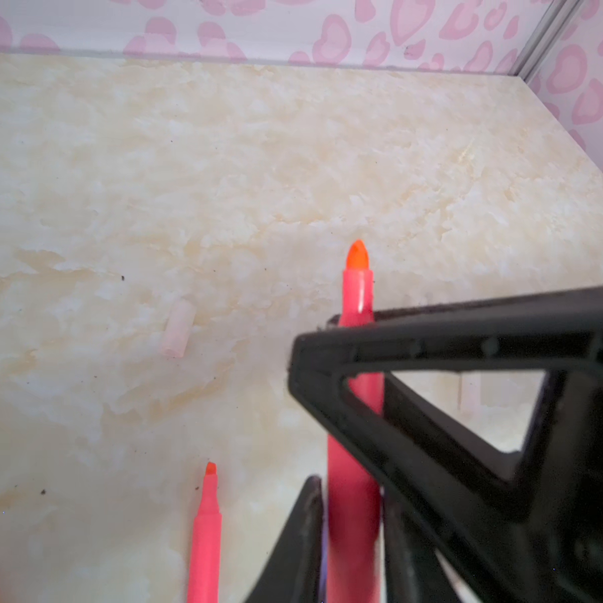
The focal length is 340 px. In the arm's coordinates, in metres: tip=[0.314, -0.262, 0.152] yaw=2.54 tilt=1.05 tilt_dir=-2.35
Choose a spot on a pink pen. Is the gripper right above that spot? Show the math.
Pink pen: pixel (352, 488)
Where the gripper would land: (348, 496)
Offset right in the image ≈ -0.003 m
Offset up in the image ≈ 0.001 m
Image right, in the arm's axes = (cos(yaw), sin(yaw)) = (cos(2.54), sin(2.54)) = (-0.824, 0.566)
Image up, in the arm's axes = (-sin(yaw), cos(yaw)) = (-0.566, -0.824)
Move = offset right × image right + offset up × image up = -0.003 × (-0.824, 0.566) + 0.001 × (-0.566, -0.824) = (0.002, -0.003) m
New position = tip + move = (0.314, -0.262) + (0.002, -0.003) = (0.316, -0.265) m
Length of the move = √(0.002² + (-0.003)²) = 0.004 m
Lined up (within 0.02 m)? 0.004 < 0.02, so yes
